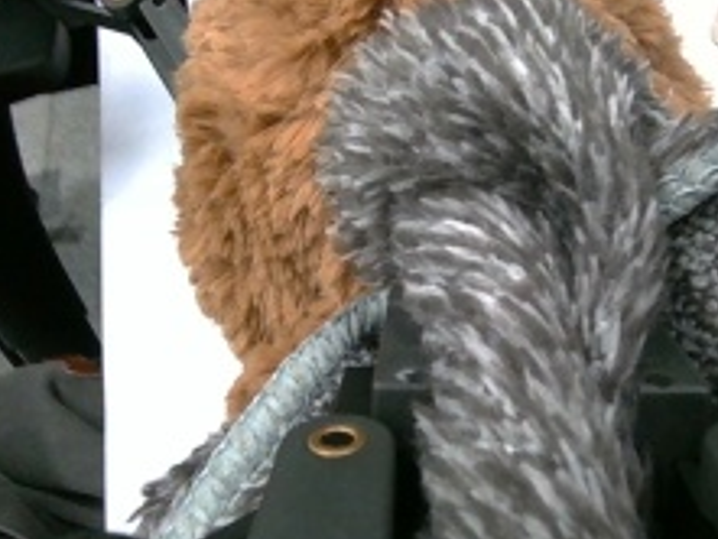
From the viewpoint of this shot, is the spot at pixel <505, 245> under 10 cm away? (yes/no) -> yes
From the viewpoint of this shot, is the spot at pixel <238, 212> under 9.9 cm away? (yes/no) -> no
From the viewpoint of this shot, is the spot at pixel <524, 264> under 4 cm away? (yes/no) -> no
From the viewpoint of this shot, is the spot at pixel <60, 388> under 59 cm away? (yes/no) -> yes
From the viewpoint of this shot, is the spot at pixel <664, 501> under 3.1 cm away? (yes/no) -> no
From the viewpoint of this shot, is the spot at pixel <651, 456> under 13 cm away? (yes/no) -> yes
